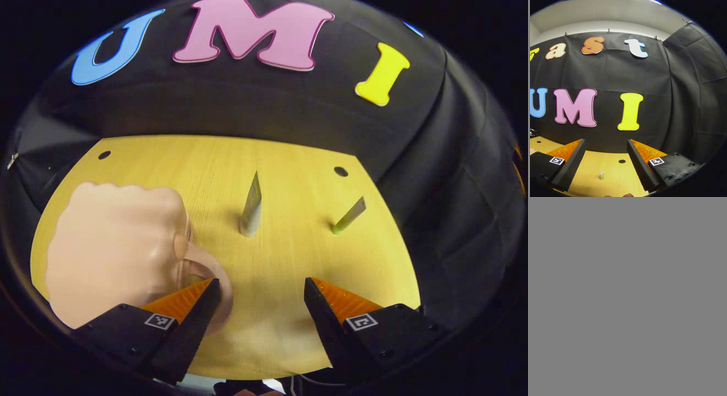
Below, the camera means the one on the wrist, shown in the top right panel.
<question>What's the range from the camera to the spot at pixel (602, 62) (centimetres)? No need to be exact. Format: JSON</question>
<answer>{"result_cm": 59}</answer>
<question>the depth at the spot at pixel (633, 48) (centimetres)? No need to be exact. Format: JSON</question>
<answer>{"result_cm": 64}</answer>
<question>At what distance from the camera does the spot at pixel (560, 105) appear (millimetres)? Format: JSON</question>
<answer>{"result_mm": 504}</answer>
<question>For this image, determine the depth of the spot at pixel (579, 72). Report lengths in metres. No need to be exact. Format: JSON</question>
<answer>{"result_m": 0.55}</answer>
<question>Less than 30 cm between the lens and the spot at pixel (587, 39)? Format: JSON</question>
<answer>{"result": false}</answer>
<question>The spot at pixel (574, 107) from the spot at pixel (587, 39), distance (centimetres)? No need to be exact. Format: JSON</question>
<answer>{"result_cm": 72}</answer>
